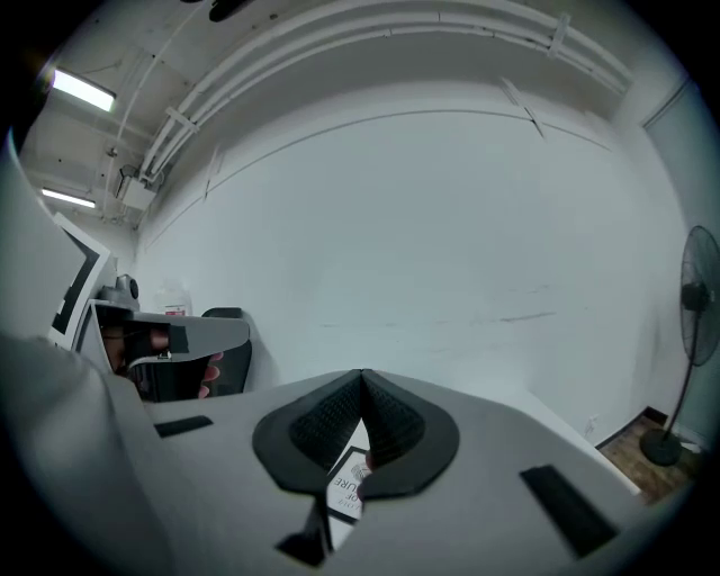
Find the distance between pixel (469, 198) and the camera. In inches, please. Just the number.
23.2
Tell me the distance between the camera and pixel (233, 381). In inches, please. Just the number.
27.3
Quick one: depth of pixel (457, 194) (inches)? Just the number.
23.8
How far are pixel (395, 226) and pixel (288, 196) from each other (inches)? Just the number.
23.9
Measured from the camera, is pixel (395, 226) farther than pixel (288, 196)? Answer yes or no.
no
depth from camera for pixel (228, 169)
In inches, please. Just the number.
40.5
What's the z-distance of pixel (386, 326) from the camera (inches)? Just the number.
25.9
